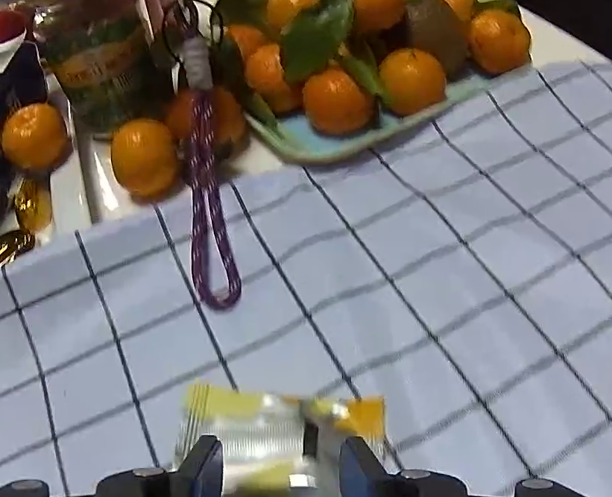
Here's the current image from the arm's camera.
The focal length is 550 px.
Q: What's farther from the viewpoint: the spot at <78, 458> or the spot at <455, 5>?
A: The spot at <455, 5>
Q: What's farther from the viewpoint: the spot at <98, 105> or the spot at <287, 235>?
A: The spot at <98, 105>
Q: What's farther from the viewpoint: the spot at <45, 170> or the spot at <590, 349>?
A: The spot at <45, 170>
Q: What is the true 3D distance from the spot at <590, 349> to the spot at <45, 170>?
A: 314 millimeters
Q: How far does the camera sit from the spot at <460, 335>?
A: 219 millimeters
